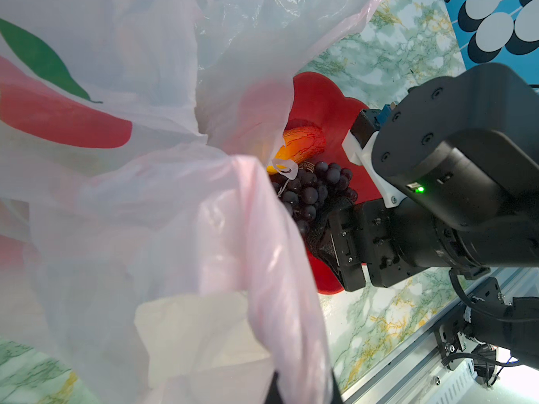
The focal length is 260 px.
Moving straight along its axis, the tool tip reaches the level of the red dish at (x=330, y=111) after 312 millimeters.
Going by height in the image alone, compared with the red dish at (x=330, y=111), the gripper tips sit lower.
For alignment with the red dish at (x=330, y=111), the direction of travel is right.
